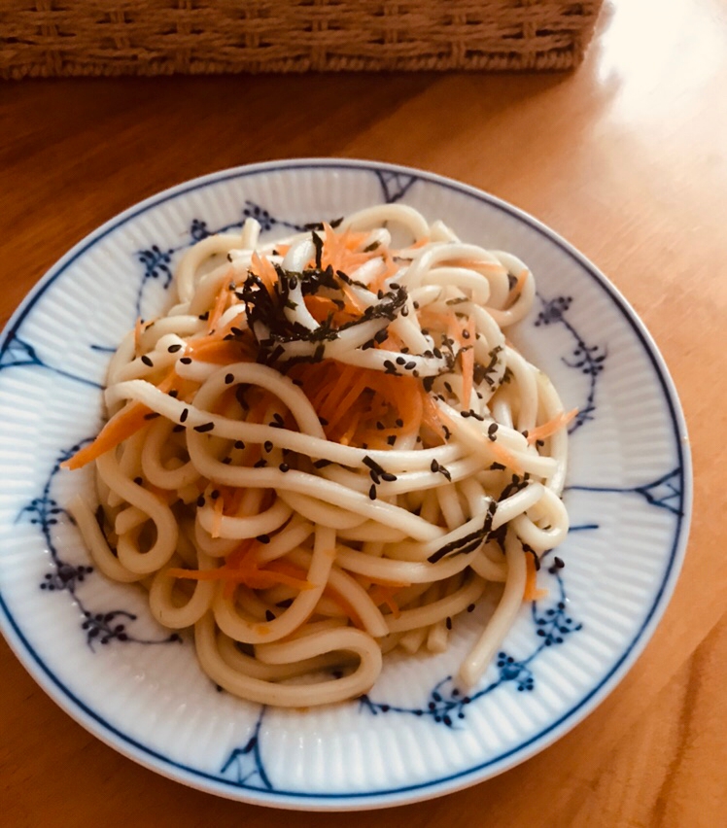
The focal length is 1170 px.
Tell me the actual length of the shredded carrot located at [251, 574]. About 1.7 inches.
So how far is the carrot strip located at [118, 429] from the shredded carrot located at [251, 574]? It's about 2.6 inches.
